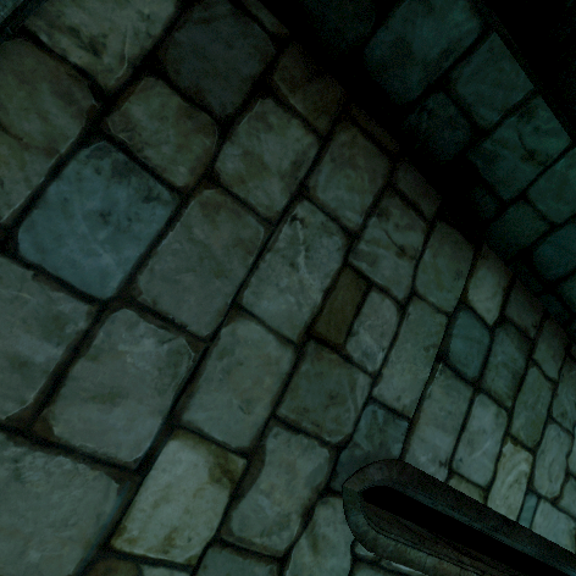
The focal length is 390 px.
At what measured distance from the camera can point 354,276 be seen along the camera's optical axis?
1.63 meters

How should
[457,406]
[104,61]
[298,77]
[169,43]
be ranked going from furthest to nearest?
1. [457,406]
2. [298,77]
3. [169,43]
4. [104,61]

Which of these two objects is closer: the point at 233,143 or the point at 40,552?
the point at 40,552

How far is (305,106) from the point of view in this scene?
1.52 m

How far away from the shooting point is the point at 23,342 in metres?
1.07

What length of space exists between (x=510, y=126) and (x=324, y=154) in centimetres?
86

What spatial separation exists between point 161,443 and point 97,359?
33 centimetres

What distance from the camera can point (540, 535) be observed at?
86.2 inches

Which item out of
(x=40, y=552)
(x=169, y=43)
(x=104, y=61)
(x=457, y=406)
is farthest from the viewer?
(x=457, y=406)

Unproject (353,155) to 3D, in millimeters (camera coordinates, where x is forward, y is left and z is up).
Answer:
(1627, -274, 554)

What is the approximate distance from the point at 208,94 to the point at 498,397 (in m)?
2.00

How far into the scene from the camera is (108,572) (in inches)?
45.6

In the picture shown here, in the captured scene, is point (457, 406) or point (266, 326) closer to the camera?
point (266, 326)

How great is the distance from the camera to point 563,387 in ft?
7.74

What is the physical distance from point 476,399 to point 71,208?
6.43 ft

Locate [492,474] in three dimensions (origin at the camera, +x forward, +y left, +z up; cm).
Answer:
(200, -105, -96)

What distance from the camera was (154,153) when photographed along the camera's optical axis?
1246 millimetres

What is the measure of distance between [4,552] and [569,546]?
290 centimetres

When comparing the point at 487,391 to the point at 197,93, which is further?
the point at 487,391

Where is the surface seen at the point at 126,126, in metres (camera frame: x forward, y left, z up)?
(1.20, 0.50, 0.50)

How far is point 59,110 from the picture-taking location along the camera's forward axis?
44.1 inches

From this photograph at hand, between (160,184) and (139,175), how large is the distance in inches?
2.6

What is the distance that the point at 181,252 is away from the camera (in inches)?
50.5
